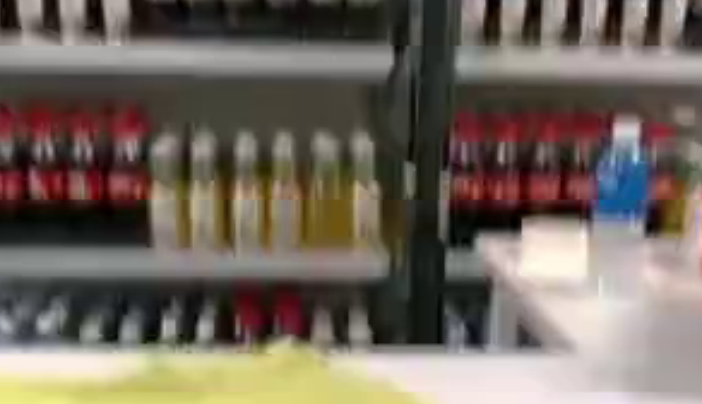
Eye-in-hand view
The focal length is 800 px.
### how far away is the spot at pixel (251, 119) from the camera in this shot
1.46 m

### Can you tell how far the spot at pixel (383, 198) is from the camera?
1.47 m

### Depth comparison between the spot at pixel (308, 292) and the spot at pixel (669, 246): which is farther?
the spot at pixel (308, 292)

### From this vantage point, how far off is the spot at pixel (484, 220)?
1.45 m

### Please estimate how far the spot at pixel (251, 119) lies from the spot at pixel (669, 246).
0.76 m

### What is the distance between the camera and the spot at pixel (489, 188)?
1.44 m

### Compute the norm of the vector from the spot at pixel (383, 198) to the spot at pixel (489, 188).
0.19 m

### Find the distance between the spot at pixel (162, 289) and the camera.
1.49 m

